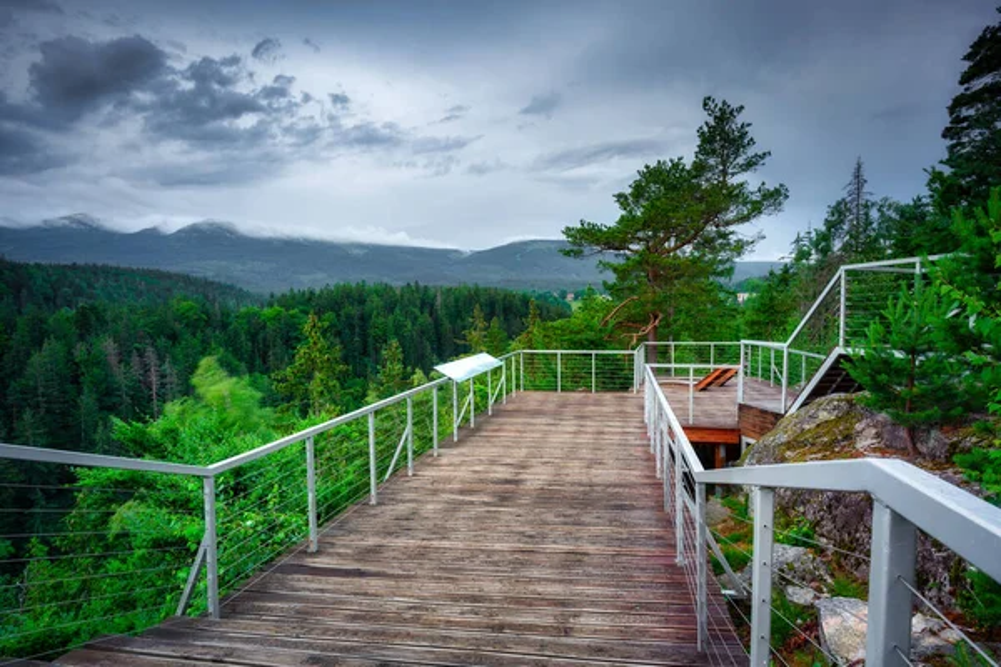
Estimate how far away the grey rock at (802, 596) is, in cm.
462.1
